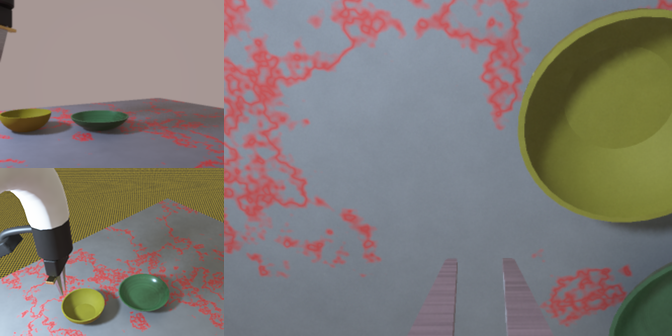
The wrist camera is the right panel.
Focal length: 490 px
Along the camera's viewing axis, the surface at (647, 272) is 31 centimeters out.
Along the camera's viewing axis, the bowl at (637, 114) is 25 centimeters out.
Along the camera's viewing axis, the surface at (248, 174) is 30 centimeters out.
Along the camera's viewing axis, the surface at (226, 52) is 26 centimeters out.
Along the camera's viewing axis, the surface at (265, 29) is 25 centimeters out.
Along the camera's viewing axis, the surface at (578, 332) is 34 centimeters out.
